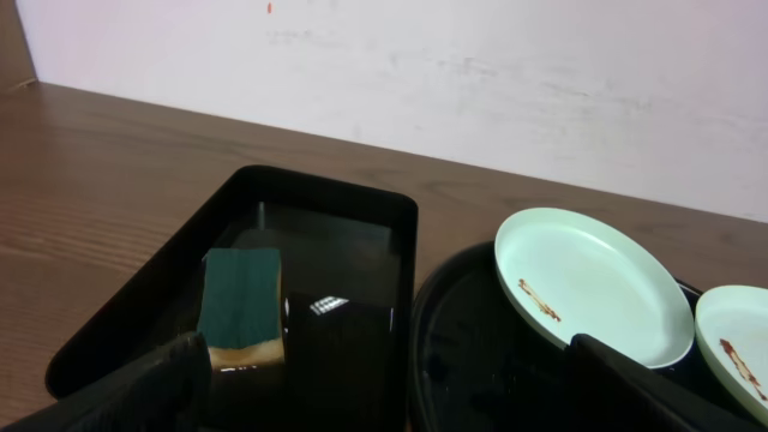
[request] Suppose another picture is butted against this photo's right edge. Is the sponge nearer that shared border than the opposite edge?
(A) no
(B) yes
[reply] A
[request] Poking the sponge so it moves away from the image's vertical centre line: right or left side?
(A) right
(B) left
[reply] A
